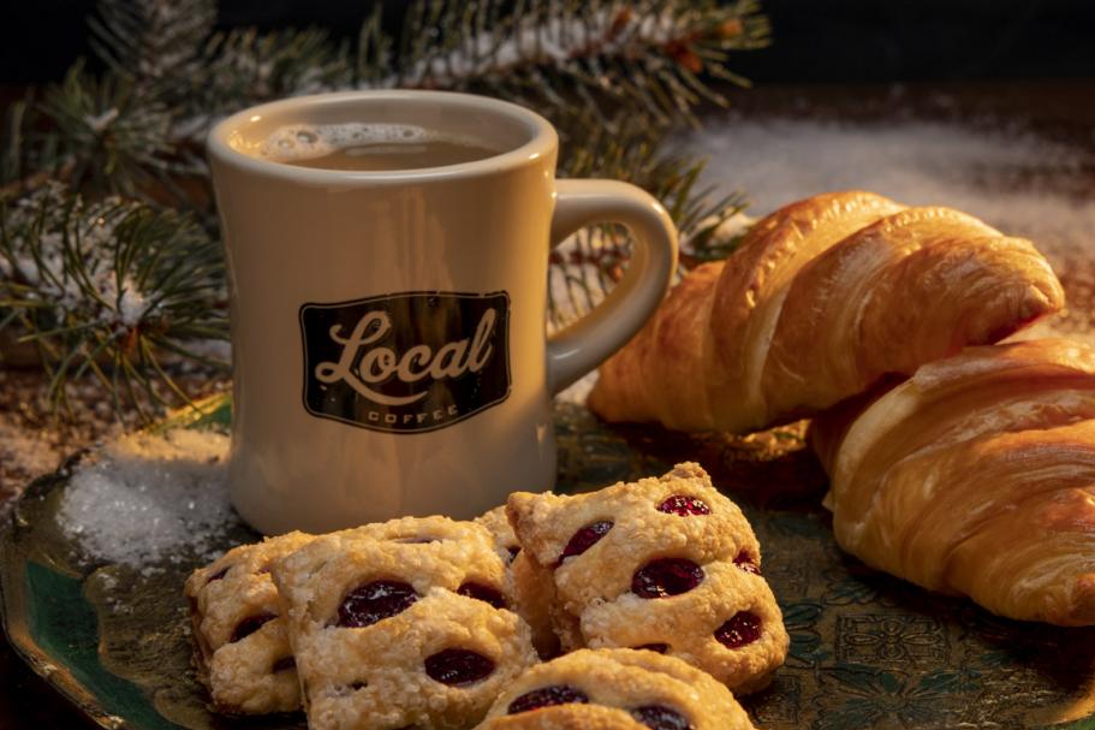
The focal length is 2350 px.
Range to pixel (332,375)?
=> Depth: 58.8 centimeters.
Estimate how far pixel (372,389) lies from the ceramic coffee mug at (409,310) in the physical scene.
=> Straight line: 2.2 centimeters.
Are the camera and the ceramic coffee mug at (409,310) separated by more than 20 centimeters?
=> Yes.
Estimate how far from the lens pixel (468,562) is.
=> That's 54.2 centimeters.
